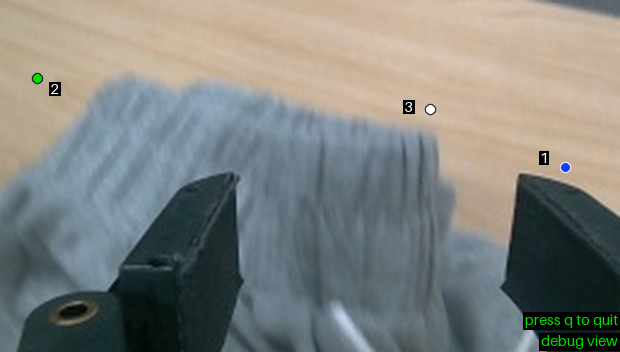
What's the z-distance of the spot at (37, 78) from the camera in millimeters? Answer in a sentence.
The camera is 312 millimetres from the spot at (37, 78).
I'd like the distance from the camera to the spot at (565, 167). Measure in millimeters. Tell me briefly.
231 millimetres.
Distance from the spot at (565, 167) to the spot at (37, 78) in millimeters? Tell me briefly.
~291 millimetres
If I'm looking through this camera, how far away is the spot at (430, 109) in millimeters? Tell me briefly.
Somewhere near 263 millimetres.
